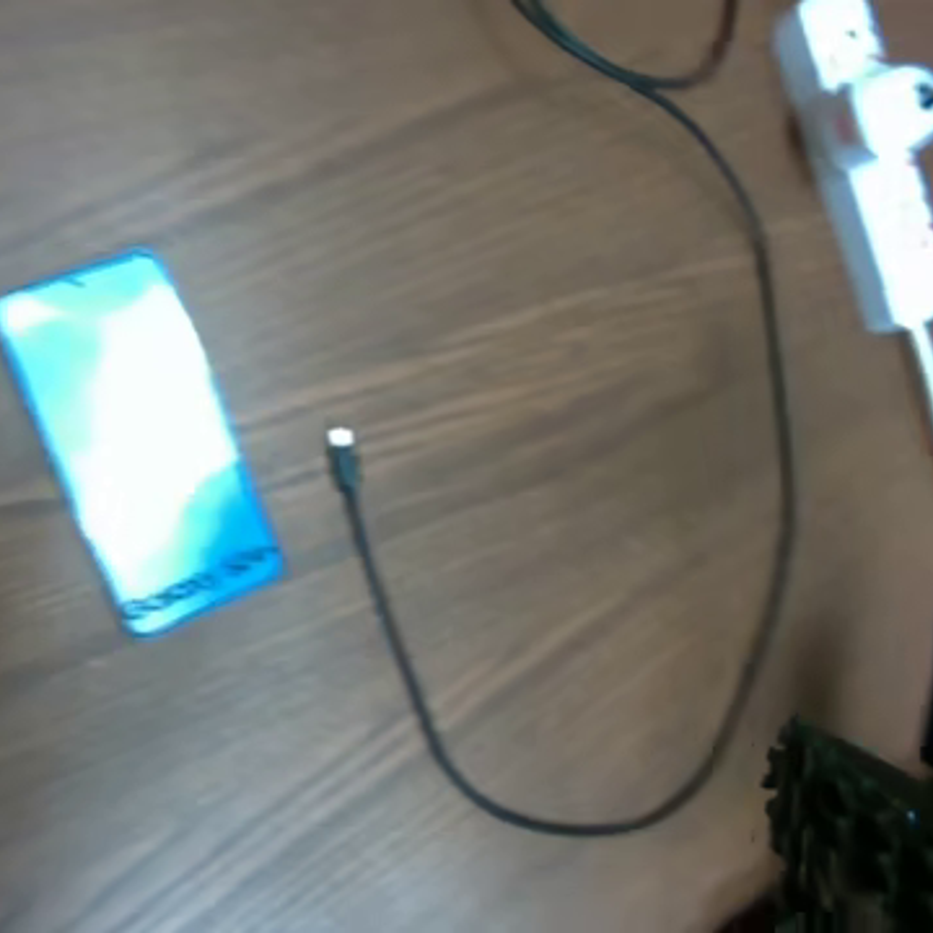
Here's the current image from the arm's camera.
<question>Work out how far the phone located at x=97, y=333 is from the camera's viewpoint.
a. 1732 millimeters b. 3783 millimeters c. 363 millimeters d. 793 millimeters</question>
<answer>c</answer>
<question>The phone located at x=97, y=333 width?
a. 153 millimeters b. 75 millimeters</question>
<answer>b</answer>
<question>Can you estimate how long the phone located at x=97, y=333 is?
a. 502 millimeters b. 157 millimeters c. 281 millimeters</question>
<answer>b</answer>
